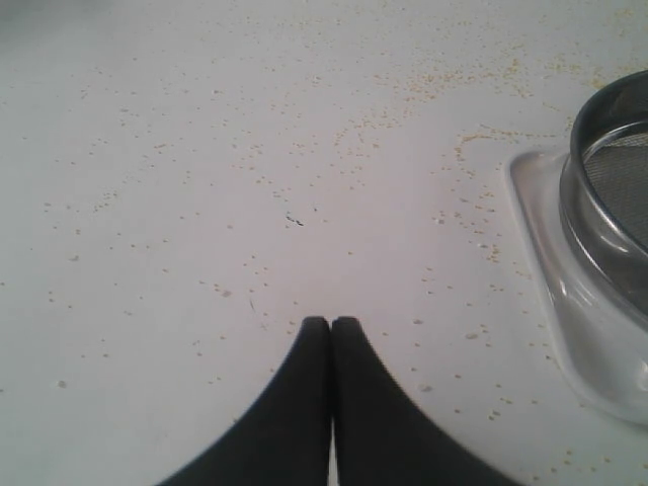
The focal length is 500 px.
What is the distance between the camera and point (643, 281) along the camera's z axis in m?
0.239

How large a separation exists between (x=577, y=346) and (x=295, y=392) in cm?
21.5

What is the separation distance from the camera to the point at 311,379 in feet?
0.285

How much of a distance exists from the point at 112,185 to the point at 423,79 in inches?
10.75

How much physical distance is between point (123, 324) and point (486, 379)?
0.190 metres

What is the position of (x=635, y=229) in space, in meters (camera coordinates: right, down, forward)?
(0.188, 0.005, 0.302)

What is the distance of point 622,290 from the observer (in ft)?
0.833

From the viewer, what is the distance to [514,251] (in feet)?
0.978

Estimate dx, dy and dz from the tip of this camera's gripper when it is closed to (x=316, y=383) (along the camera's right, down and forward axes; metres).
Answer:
(-0.003, -0.004, -0.034)

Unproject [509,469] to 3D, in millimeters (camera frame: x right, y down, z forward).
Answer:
(79, 105, 212)

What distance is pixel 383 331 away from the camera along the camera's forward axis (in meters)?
0.262

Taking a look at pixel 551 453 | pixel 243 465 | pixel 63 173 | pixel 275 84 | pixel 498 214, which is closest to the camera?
pixel 243 465

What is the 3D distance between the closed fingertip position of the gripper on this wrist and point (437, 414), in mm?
134

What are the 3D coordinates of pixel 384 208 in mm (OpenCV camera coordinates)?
(41, -8, 328)

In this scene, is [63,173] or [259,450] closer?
[259,450]

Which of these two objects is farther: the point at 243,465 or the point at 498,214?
the point at 498,214

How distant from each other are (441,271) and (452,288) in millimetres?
12

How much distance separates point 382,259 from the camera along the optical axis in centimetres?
29.7

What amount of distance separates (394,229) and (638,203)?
6.03 inches

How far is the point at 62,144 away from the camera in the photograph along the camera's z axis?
15.52 inches

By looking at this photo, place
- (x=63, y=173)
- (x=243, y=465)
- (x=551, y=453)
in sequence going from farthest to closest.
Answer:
(x=63, y=173)
(x=551, y=453)
(x=243, y=465)

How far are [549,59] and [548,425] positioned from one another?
348mm

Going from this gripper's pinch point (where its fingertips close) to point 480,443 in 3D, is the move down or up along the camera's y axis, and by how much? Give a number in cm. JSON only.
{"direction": "down", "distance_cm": 6.6}

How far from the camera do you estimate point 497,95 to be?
418mm

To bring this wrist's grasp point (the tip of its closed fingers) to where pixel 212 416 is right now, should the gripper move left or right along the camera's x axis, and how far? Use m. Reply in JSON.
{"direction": "left", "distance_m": 0.053}

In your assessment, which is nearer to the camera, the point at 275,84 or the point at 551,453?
the point at 551,453

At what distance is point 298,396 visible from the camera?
81 millimetres
